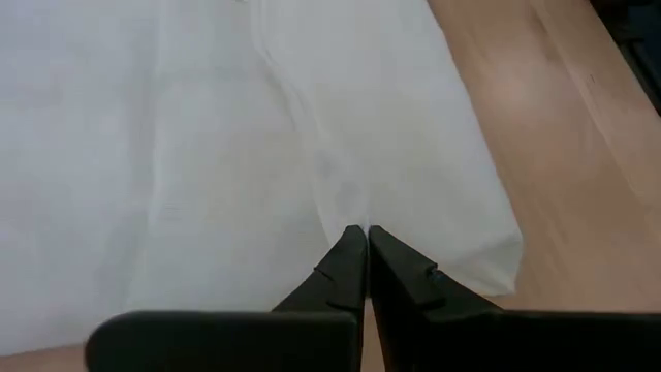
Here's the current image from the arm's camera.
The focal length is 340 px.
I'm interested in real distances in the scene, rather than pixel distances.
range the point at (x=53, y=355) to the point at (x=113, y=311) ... 21 mm
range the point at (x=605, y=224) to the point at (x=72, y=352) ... 229 mm
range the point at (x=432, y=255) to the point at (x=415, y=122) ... 63 mm
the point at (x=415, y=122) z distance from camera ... 159 mm
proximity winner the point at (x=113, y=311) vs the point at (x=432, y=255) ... the point at (x=113, y=311)
